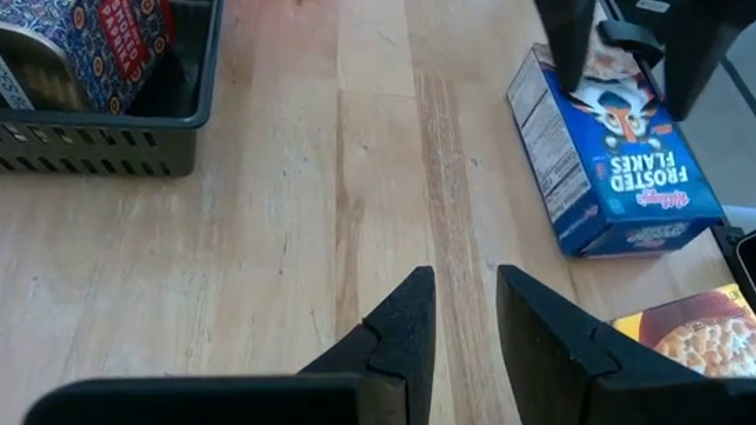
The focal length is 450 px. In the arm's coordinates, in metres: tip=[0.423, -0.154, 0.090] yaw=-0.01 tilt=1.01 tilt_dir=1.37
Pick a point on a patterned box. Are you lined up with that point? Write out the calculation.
Patterned box: pixel (73, 7)
Where the gripper would land if lowered vertically: (384, 378)
Offset right in the image ~ -0.131 m
Offset up in the image ~ 0.099 m
Image right, in the arm's axes = (cos(yaw), sin(yaw)) = (cos(-0.01), sin(-0.01)) = (1.000, -0.010)
Image up, in the arm's axes = (-sin(yaw), cos(yaw)) = (0.010, 1.000)
Move = offset right * image right + offset up * image up = -0.131 * (1.000, -0.010) + 0.099 * (0.010, 1.000) = (-0.130, 0.100) m
New position = tip + move = (0.423, -0.154) + (-0.130, 0.100) = (0.293, -0.054) m
Distance to move = sqrt((-0.130)**2 + 0.100**2) = 0.164 m
Lined up (within 0.02 m)? 0.164 >= 0.02, so no
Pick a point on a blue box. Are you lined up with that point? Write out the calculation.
Blue box: pixel (631, 200)
Where the gripper would land if lowered vertically: (384, 378)
Offset right in the image ~ 0.107 m
Offset up in the image ~ 0.078 m
Image right, in the arm's axes = (cos(yaw), sin(yaw)) = (cos(-0.01), sin(-0.01)) = (1.000, -0.010)
Image up, in the arm's axes = (-sin(yaw), cos(yaw)) = (0.010, 1.000)
Move = offset right * image right + offset up * image up = 0.107 * (1.000, -0.010) + 0.078 * (0.010, 1.000) = (0.108, 0.077) m
New position = tip + move = (0.423, -0.154) + (0.108, 0.077) = (0.531, -0.077) m
Distance to move = sqrt(0.108**2 + 0.077**2) = 0.133 m
Lined up (within 0.02 m)? 0.133 >= 0.02, so no
